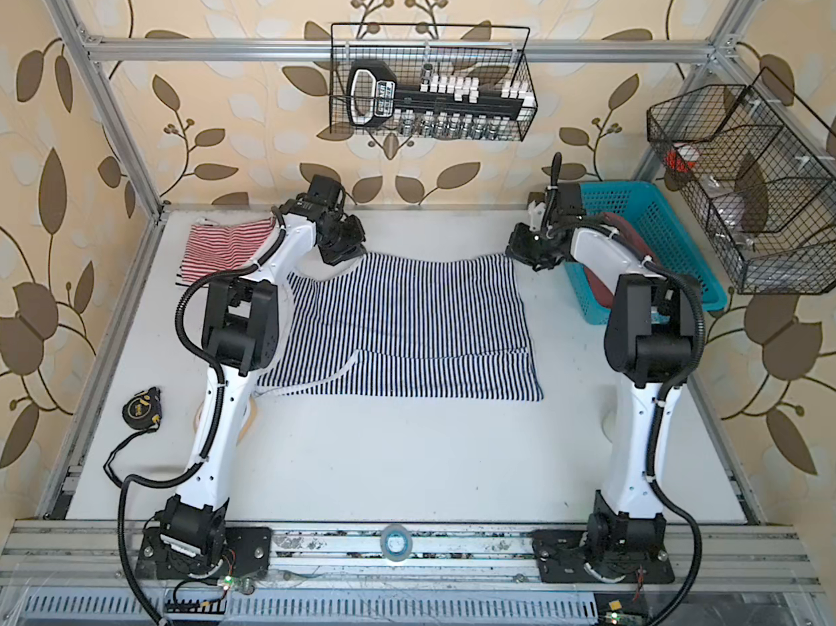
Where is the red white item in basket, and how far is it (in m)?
(689, 153), 0.885 m
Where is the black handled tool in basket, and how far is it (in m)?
(375, 98), 0.853 m
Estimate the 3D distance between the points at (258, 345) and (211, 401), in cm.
10.2
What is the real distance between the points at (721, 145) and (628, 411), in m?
0.567
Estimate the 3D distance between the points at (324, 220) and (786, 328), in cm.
77.9
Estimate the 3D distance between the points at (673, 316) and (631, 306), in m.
0.082
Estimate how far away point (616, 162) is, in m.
1.159
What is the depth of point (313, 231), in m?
0.807
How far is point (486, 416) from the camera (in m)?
0.910
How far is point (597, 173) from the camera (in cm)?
118.8
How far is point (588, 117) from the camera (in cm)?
106.3
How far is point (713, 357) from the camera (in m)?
0.972
